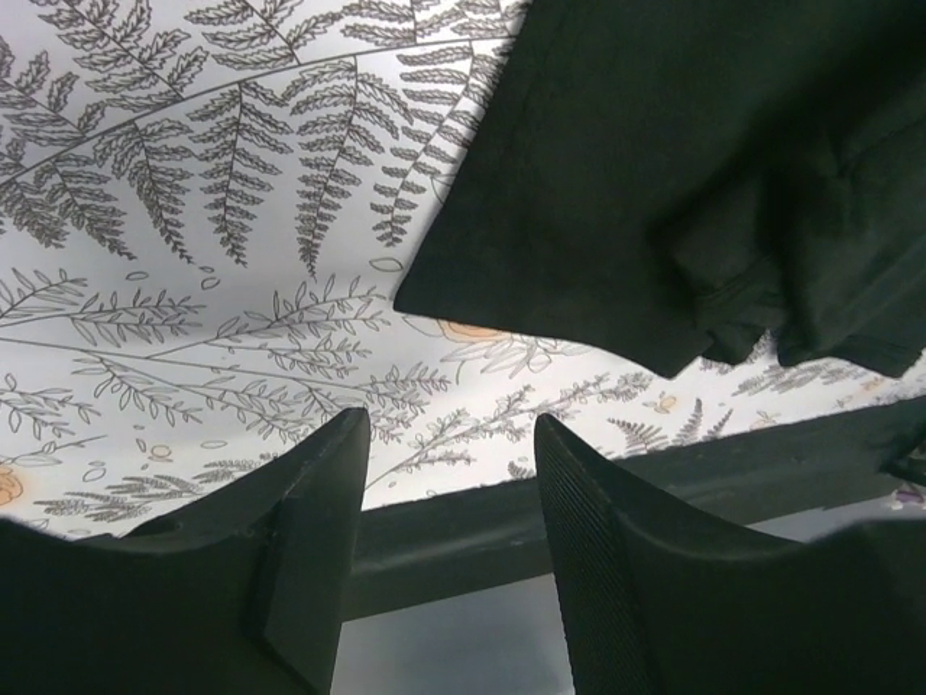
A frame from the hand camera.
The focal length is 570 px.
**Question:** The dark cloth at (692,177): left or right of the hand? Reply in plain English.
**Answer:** The dark cloth at (692,177) is positioned to the gripper's right.

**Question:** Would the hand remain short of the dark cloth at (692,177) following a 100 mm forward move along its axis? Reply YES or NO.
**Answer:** NO.

